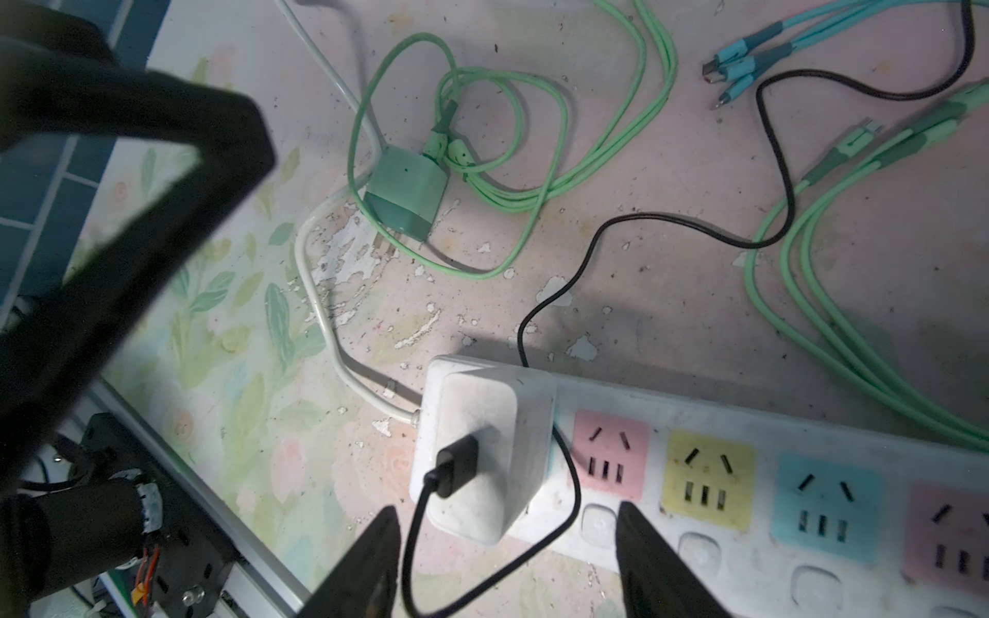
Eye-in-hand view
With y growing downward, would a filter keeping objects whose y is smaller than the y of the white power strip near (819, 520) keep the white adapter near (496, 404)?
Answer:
Yes.
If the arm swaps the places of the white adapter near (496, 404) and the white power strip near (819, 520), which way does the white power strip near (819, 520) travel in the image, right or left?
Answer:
Left.
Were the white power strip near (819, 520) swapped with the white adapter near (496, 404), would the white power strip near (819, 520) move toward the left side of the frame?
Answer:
Yes.
